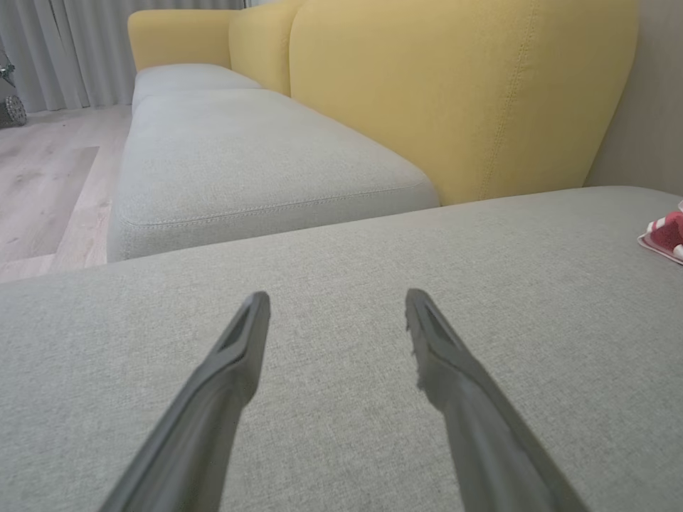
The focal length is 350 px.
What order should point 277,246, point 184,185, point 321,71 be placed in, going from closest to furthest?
point 277,246 < point 184,185 < point 321,71

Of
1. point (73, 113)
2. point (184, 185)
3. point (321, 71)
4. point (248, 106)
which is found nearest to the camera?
point (184, 185)

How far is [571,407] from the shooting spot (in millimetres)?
190

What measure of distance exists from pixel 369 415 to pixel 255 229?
1.236 ft

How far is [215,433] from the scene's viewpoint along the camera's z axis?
65mm

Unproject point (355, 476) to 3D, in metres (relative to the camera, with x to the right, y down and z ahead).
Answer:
(0.007, 0.103, 0.157)

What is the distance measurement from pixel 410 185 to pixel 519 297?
393 mm

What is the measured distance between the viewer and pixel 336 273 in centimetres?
29.7

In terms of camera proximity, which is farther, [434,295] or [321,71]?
[321,71]

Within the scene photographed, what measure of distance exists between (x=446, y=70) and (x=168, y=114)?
0.687 metres

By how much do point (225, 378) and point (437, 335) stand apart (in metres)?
0.050

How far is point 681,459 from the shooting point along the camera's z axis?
0.168 metres

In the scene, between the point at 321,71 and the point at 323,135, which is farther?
the point at 321,71

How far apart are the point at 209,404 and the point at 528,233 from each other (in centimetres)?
37.8

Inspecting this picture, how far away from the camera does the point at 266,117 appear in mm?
851

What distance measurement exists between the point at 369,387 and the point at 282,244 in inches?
7.61

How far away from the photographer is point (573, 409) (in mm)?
189

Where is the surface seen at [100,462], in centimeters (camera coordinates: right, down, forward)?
(-11.7, 10.0, 15.7)

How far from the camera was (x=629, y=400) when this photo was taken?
19.5cm

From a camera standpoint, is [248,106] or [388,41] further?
[248,106]

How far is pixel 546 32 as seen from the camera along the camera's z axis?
20.30 inches

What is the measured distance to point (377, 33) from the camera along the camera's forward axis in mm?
819

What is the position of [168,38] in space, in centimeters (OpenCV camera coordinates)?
(-113.4, -142.7, 226.5)
